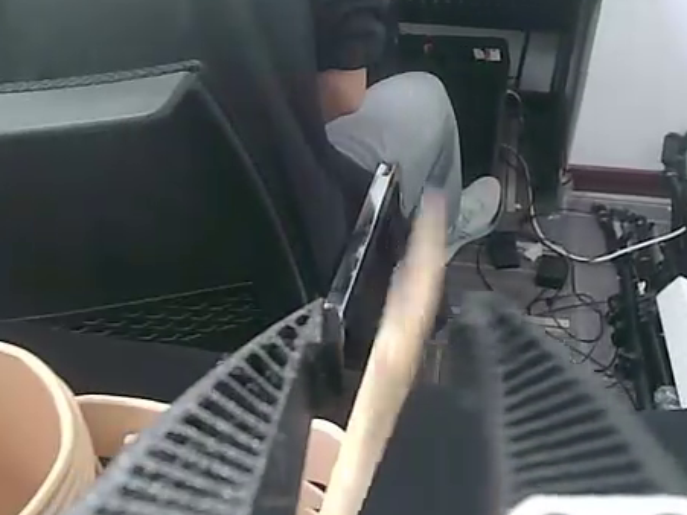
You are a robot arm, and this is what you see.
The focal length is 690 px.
How far away from the viewer does the computer tower @ (468,81) sit? Use a full sentence. Seen from the camera, the computer tower @ (468,81) lies at a depth of 998 millimetres.
Estimate the distance that separates pixel (482,130) and the computer tower @ (468,81). Use a full sentence. From pixel (482,130) to the computer tower @ (468,81) it is 86 millimetres.
Which is the more faraway one, pixel (681,509) or pixel (620,113)? Use a full sentence. Of pixel (681,509) and pixel (620,113), the more distant from the viewpoint is pixel (620,113).
Do you think pixel (654,165) or pixel (643,247) is closer to the camera? Use a full sentence. Looking at pixel (654,165) and pixel (643,247), the camera sits closer to pixel (643,247).
